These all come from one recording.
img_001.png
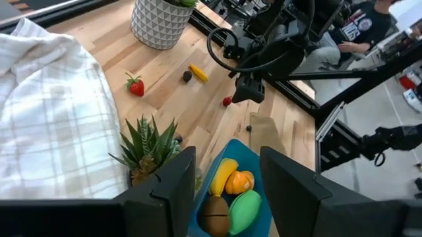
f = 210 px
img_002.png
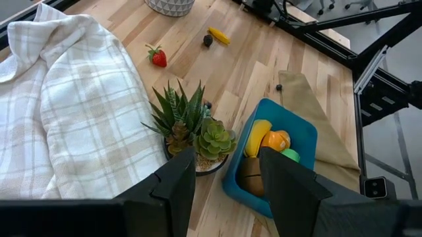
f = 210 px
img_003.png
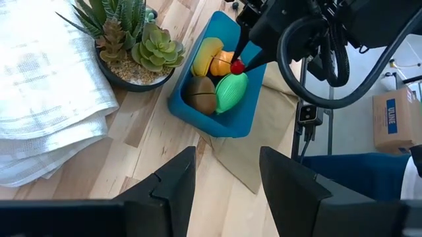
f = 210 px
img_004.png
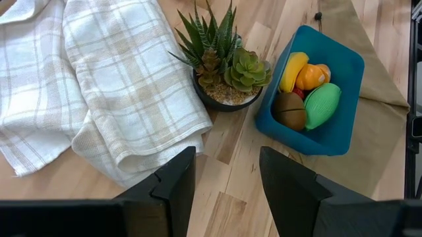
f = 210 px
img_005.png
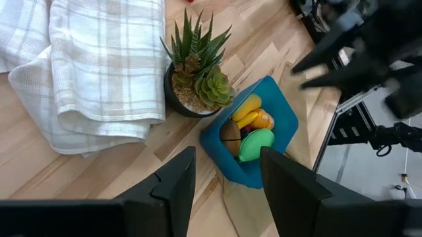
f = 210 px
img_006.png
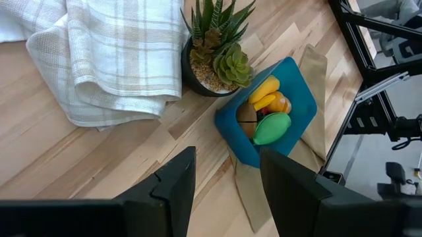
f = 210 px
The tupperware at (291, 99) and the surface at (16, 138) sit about 43 centimeters from each other.
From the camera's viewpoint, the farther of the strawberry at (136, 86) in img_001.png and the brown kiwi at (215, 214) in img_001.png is the strawberry.
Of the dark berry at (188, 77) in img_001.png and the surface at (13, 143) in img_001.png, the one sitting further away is the dark berry at (188, 77) in img_001.png.
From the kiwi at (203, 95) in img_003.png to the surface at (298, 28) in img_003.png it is 16 centimeters.
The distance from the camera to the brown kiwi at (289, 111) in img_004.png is 31 centimeters.
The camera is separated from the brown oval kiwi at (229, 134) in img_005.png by 36 centimeters.
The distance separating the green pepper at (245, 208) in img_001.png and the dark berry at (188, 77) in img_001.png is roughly 34 centimeters.
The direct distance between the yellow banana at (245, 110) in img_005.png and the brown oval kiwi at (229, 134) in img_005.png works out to 8 centimeters.
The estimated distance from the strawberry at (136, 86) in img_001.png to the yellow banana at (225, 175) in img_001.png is 25 centimeters.
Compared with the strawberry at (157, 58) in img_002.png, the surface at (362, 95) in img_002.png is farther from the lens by 34 centimeters.
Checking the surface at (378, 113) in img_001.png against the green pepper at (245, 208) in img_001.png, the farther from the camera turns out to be the surface at (378, 113) in img_001.png.
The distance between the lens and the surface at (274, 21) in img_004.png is 42 centimeters.
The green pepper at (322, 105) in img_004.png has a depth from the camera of 34 centimeters.
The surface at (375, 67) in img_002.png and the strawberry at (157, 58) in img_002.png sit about 65 centimeters from each other.
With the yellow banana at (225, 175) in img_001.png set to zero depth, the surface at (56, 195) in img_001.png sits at -13 centimeters.
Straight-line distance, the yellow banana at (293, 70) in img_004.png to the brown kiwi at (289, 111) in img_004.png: 9 centimeters.
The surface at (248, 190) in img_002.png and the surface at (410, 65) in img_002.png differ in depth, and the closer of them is the surface at (248, 190) in img_002.png.
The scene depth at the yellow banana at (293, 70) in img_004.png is 36 centimeters.
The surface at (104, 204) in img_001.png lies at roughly 3 centimeters from the camera.
